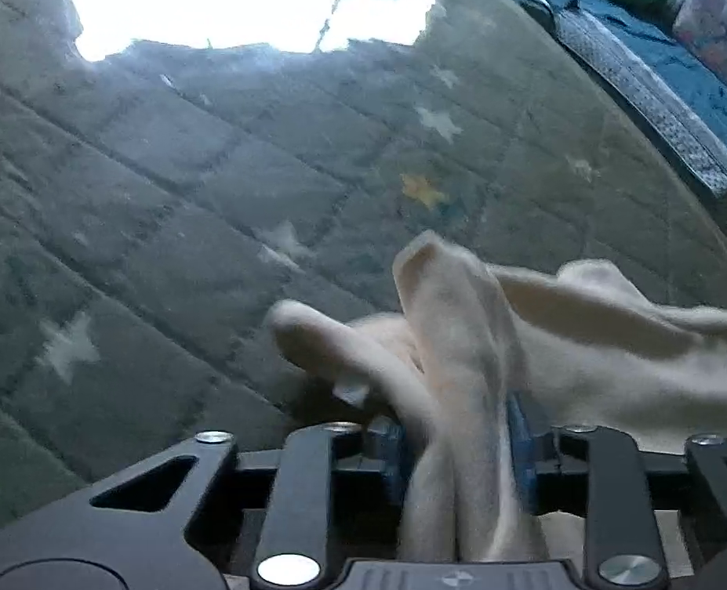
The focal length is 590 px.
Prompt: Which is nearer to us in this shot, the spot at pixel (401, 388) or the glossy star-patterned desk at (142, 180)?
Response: spot at pixel (401, 388)

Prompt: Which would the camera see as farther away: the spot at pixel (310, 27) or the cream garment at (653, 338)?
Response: spot at pixel (310, 27)

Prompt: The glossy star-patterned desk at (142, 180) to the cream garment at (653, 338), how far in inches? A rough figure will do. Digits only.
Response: 8

